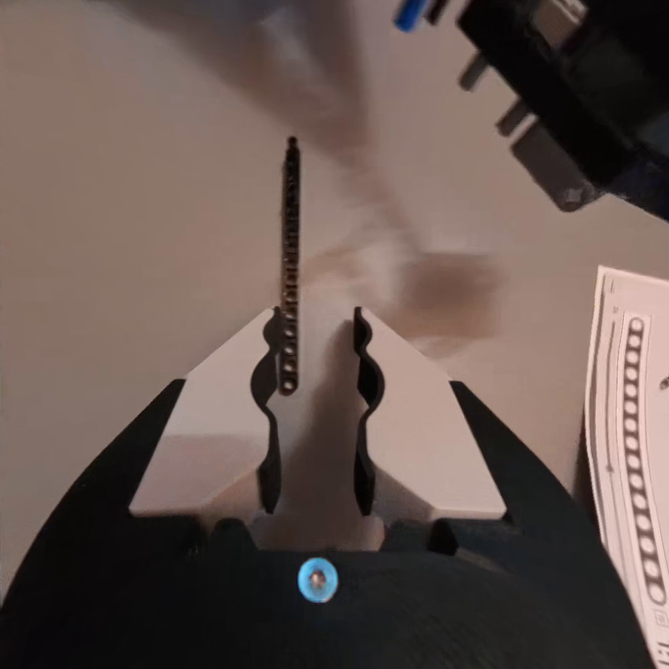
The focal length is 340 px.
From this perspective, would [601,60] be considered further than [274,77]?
No

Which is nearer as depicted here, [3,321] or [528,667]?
[528,667]

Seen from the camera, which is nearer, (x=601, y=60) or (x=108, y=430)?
(x=601, y=60)

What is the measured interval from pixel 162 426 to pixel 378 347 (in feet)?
0.209

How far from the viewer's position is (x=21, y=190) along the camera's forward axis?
0.535 feet

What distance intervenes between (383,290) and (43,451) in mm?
171

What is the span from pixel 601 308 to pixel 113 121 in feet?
0.862

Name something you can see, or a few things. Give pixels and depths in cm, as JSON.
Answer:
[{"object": "instruction sheet", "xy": [661, 463], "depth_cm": 15.7}, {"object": "long black beam", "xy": [290, 268], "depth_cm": 16.4}, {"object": "model", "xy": [598, 65], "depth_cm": 7.0}]

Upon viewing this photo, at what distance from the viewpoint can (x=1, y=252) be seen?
0.514ft

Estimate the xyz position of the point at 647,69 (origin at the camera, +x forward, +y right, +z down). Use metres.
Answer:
(0.066, 0.056, -0.048)

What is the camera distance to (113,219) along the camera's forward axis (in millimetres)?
164

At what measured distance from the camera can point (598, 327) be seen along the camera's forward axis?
6.82 inches

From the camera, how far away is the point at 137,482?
6.4 centimetres

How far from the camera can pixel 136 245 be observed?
163 millimetres

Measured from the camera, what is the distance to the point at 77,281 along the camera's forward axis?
0.518 ft

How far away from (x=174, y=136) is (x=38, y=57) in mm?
87

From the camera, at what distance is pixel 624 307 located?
0.176m

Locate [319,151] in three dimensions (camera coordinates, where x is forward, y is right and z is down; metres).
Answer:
(0.179, -0.009, -0.095)
